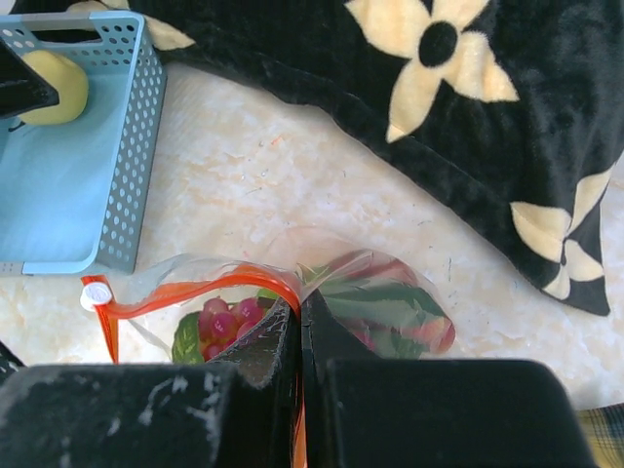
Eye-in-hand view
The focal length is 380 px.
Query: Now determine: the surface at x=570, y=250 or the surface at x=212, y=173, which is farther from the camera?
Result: The surface at x=212, y=173
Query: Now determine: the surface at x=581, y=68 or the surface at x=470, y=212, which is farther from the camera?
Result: The surface at x=470, y=212
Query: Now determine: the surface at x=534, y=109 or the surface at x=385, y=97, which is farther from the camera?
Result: The surface at x=385, y=97
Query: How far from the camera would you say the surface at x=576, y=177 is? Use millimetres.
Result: 309 mm
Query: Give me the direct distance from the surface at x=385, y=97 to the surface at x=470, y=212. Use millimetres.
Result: 130 mm
